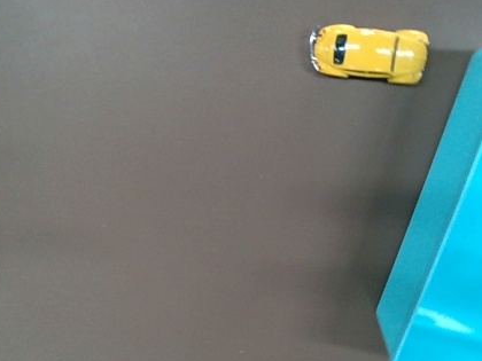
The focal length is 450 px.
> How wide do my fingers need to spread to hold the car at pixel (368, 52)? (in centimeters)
~4.5 centimeters.
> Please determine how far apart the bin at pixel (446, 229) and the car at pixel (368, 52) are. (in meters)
~0.179 meters.
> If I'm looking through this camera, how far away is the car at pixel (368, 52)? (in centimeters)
~41.1 centimeters.
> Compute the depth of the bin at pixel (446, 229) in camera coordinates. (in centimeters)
~36.2 centimeters.
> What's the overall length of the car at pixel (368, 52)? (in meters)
~0.110 meters.
